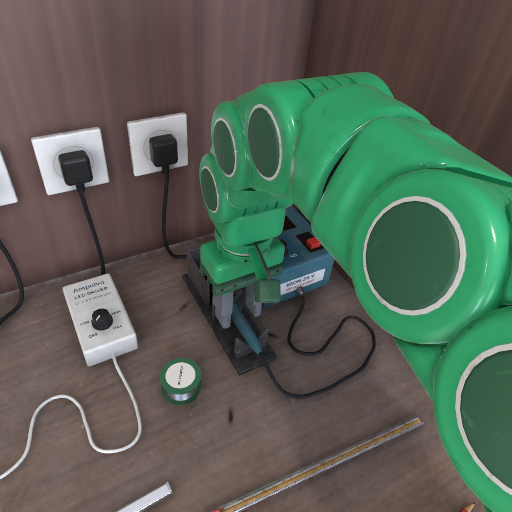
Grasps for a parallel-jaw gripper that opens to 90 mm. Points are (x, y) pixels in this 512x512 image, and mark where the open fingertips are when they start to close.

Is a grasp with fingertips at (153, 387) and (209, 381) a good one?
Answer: Yes

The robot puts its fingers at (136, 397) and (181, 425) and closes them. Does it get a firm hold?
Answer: No

